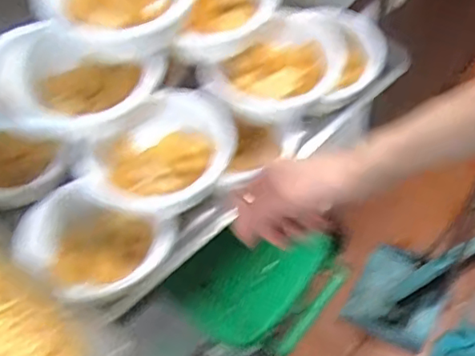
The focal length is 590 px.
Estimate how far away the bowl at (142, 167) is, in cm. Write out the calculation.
Edges: (106, 201), (227, 110)
True span ≈ 18.0 cm
Span in pixels = sqrt((227 - 106)^2 + (201 - 110)^2) = 151 px
Distance = focal length * true span / span in pixels = 590 * 18.0 / 151 = 70.3 cm
